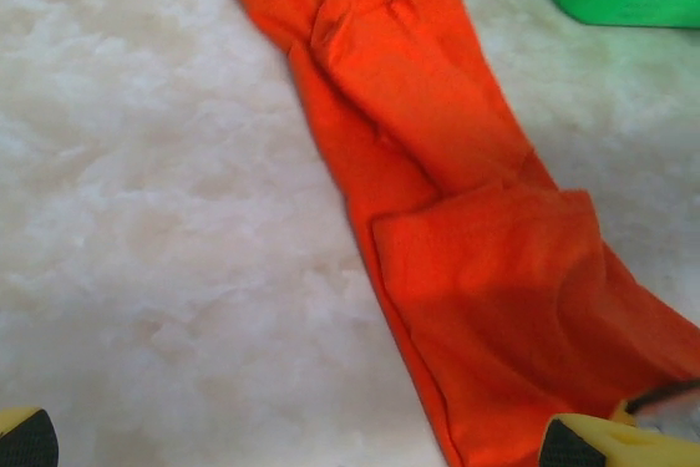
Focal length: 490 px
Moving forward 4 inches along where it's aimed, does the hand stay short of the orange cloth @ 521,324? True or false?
True

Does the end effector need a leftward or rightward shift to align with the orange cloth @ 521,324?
Right

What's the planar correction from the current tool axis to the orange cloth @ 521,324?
5.0 inches to the right / 3.3 inches down

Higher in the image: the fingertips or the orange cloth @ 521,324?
The orange cloth @ 521,324

